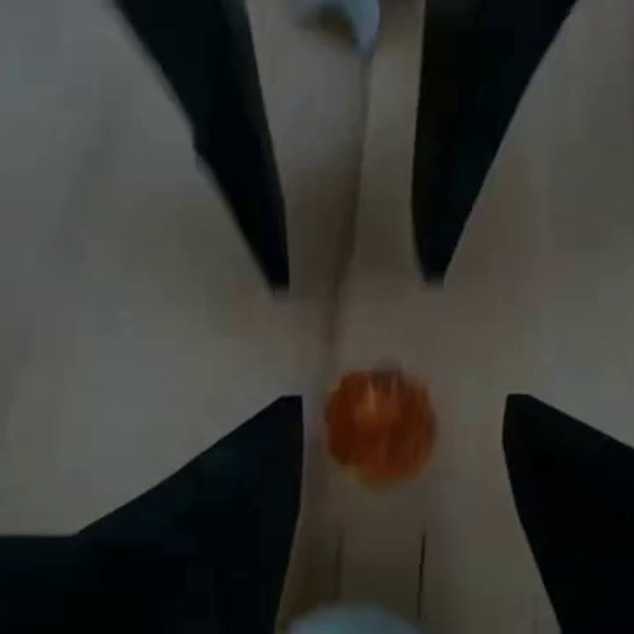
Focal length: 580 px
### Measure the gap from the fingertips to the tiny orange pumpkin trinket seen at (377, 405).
7 millimetres

